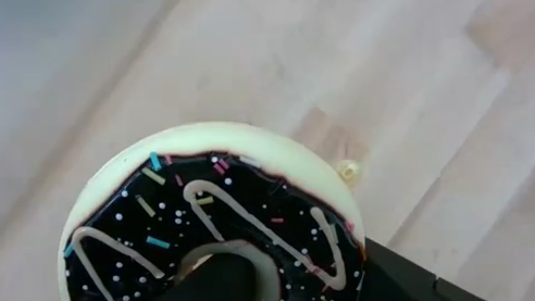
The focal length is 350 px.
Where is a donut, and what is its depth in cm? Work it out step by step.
Location: (214, 188)
Endpoints: (79, 196), (360, 286)
Apparent size = √((360 - 79)² + (286 - 196)²) = 295 px
Actual size ≈ 7.0 cm
Depth = focal length · actual size / apparent size = 350 · 7.0 / 295 = 8.3 cm
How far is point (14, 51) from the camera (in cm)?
19.1
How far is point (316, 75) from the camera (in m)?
0.202
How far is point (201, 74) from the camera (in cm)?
19.8
